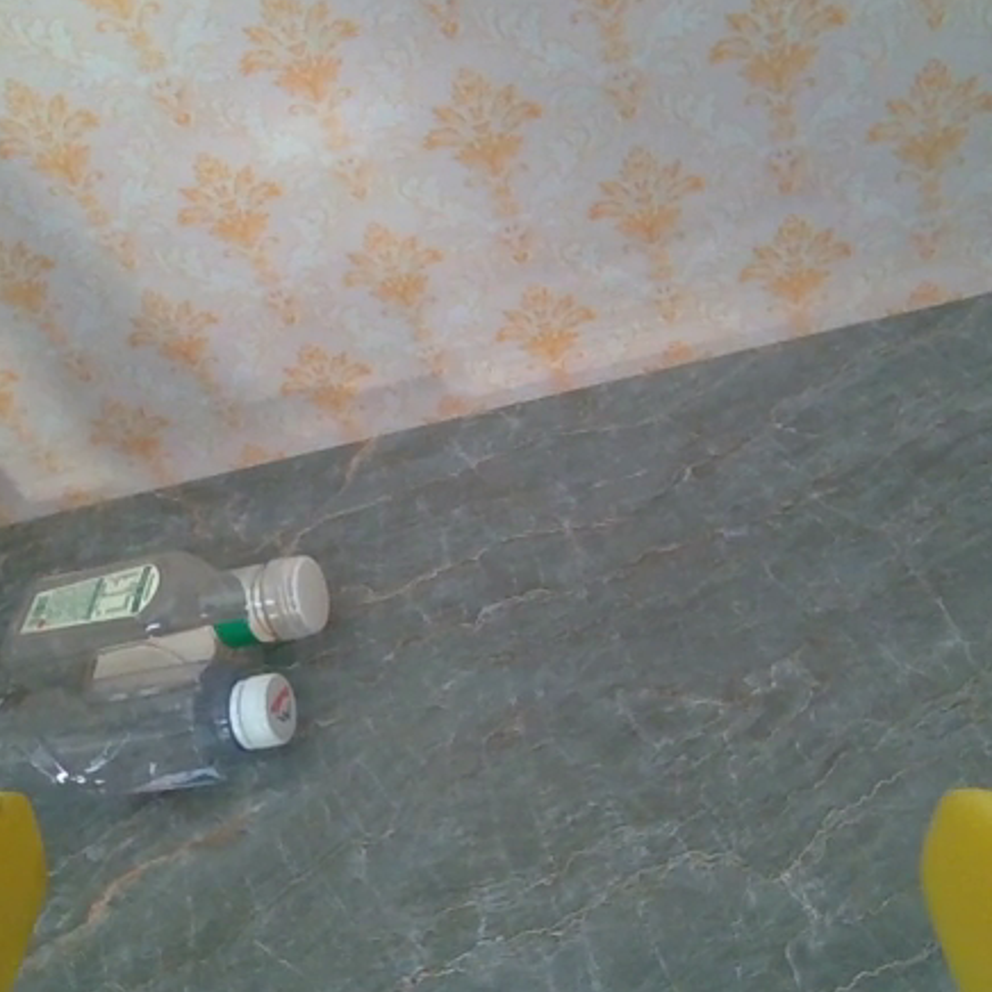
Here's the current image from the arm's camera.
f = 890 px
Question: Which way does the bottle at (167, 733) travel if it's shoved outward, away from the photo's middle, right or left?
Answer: Left.

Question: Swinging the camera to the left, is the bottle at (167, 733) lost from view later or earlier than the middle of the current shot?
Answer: Later.

